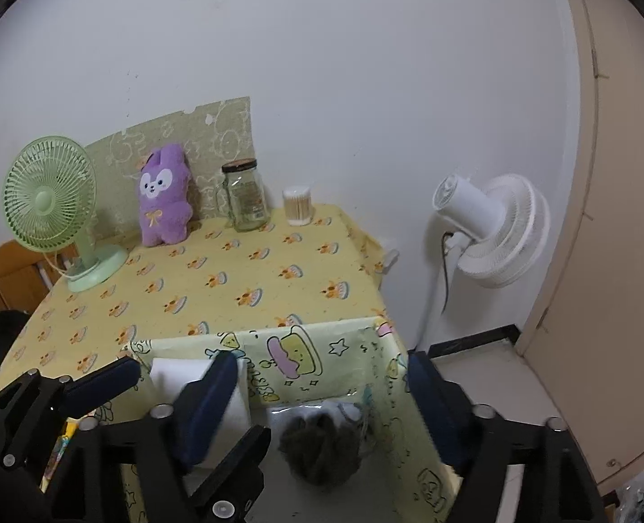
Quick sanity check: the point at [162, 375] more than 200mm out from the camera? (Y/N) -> N.
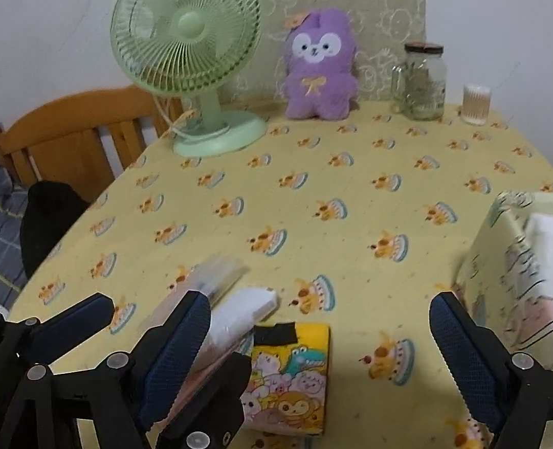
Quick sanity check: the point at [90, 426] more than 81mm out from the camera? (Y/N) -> Y.
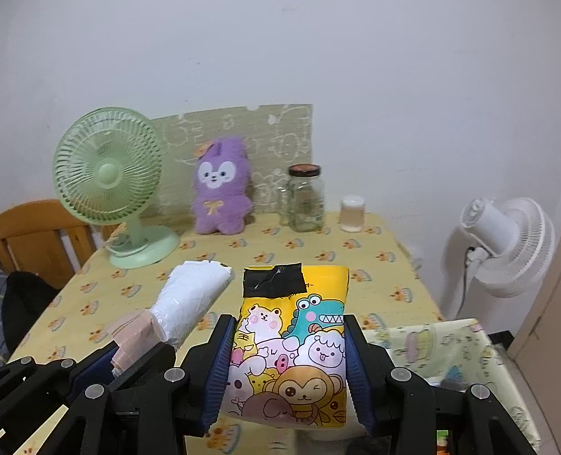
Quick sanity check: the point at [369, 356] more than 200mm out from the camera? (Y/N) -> N.
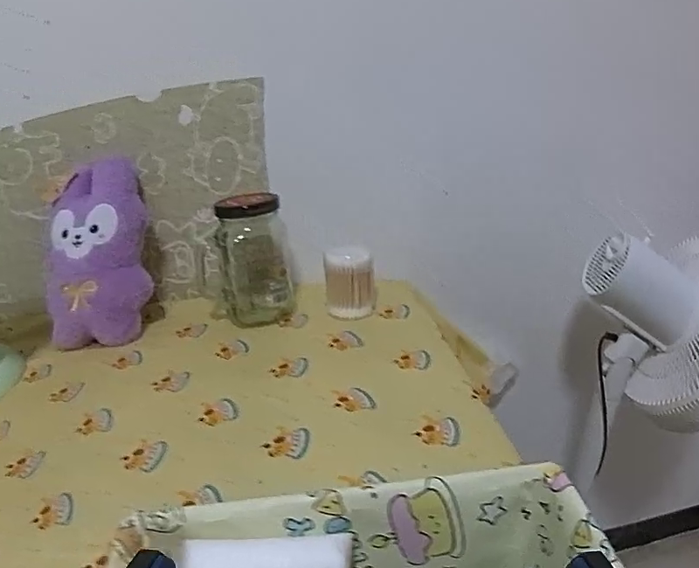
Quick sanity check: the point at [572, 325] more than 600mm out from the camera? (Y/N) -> Y.
